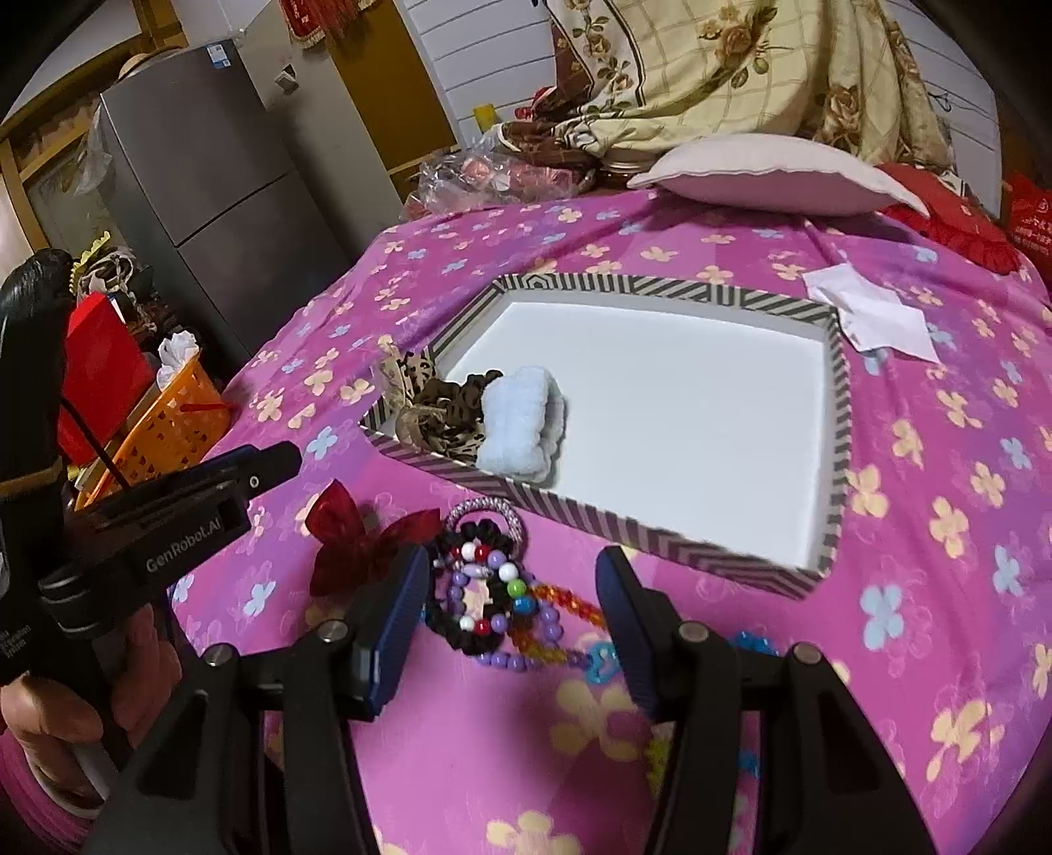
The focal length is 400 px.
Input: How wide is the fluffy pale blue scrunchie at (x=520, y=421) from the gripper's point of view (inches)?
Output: About 2.1 inches.
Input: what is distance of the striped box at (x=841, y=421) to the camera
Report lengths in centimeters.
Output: About 17.8 centimeters.
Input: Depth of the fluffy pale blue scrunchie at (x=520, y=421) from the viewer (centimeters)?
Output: About 24.3 centimeters.
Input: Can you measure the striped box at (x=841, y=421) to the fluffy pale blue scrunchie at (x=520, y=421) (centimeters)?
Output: About 20.2 centimeters.
